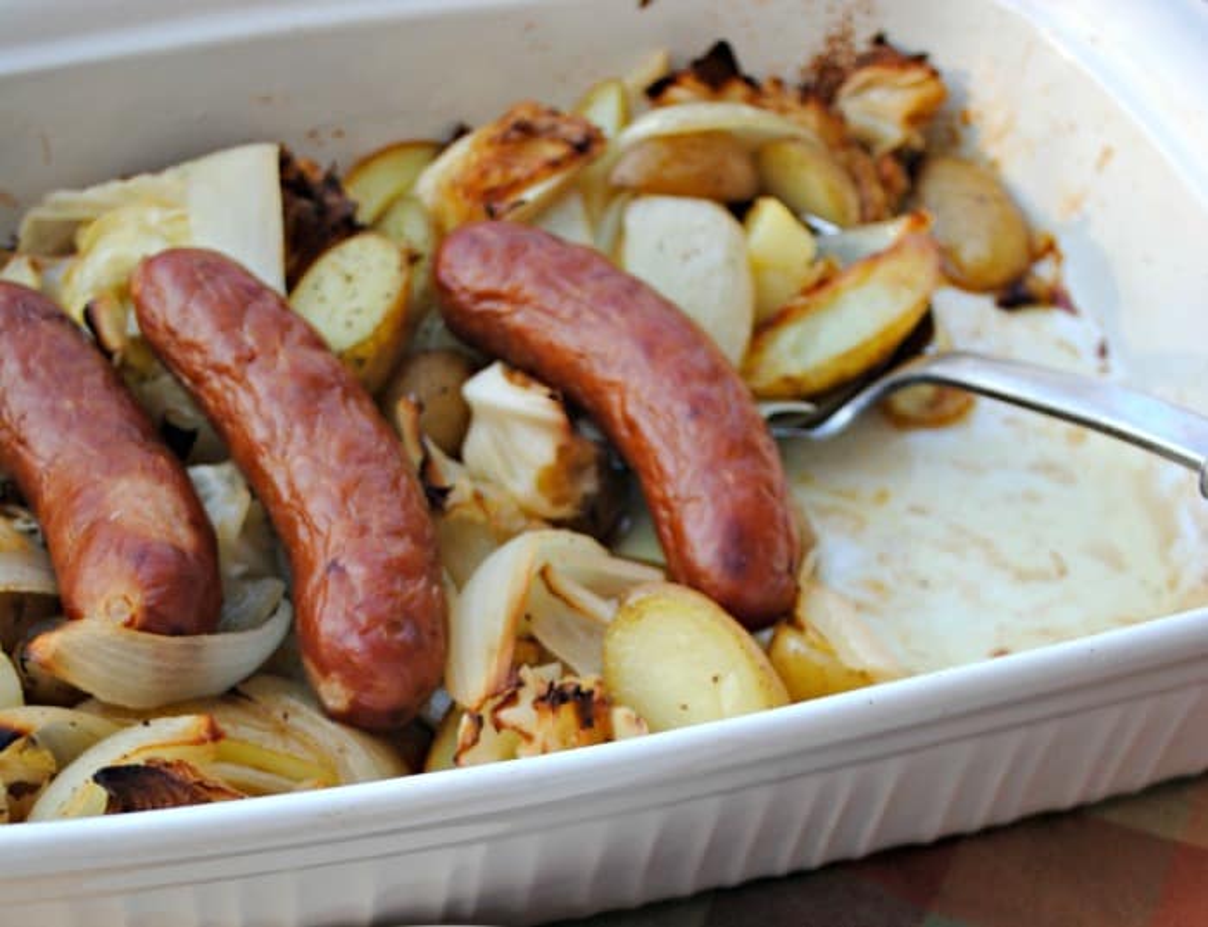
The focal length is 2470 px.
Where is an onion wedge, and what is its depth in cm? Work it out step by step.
Location: (161, 656)
Edge pixels: (37, 667), (282, 639)
Apparent size = √((282 - 37)² + (667 - 639)²) = 247 px
Actual size ≈ 5.3 cm
Distance from the camera = focal length × actual size / apparent size = 2470 × 5.3 / 247 = 53.0 cm
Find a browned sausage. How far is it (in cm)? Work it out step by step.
Location: (311, 480)
Edge pixels: (187, 249), (421, 705)
Apparent size = √((421 - 187)² + (705 - 249)²) = 513 px
Actual size ≈ 11.5 cm
Distance from the camera = focal length × actual size / apparent size = 2470 × 11.5 / 513 = 55.4 cm
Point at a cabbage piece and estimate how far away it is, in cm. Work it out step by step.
Location: (190, 189)
Edge pixels: (25, 216), (280, 206)
Apparent size = √((280 - 25)² + (216 - 206)²) = 255 px
Actual size ≈ 6.7 cm
Distance from the camera = focal length × actual size / apparent size = 2470 × 6.7 / 255 = 64.9 cm
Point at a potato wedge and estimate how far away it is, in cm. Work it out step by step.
Location: (844, 323)
Edge pixels: (751, 387), (937, 256)
Apparent size = √((937 - 751)² + (387 - 256)²) = 228 px
Actual size ≈ 6.0 cm
Distance from the camera = focal length × actual size / apparent size = 2470 × 6.0 / 228 = 65.0 cm
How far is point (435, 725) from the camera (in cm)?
56.2
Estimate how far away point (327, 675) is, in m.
0.535
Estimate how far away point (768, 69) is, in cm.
72.3
